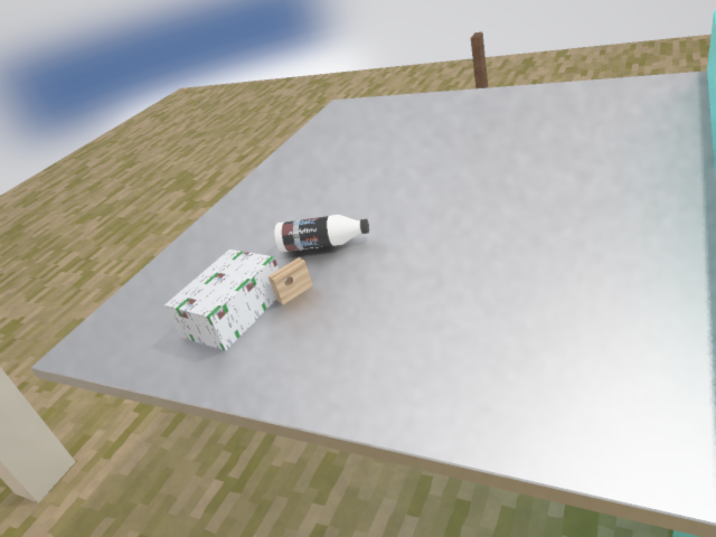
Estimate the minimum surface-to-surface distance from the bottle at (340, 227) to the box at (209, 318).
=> 8.9 centimetres
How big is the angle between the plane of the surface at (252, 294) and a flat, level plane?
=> 90°
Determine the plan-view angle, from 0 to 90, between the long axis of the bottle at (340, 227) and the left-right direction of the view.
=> 7°
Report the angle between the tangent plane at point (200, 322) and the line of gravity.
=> 0°
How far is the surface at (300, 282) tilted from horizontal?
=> 90°
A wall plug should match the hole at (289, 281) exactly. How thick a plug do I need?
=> 1.9 centimetres
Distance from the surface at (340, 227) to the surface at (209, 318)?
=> 33.8 centimetres
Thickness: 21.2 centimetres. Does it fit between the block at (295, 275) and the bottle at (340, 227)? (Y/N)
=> N
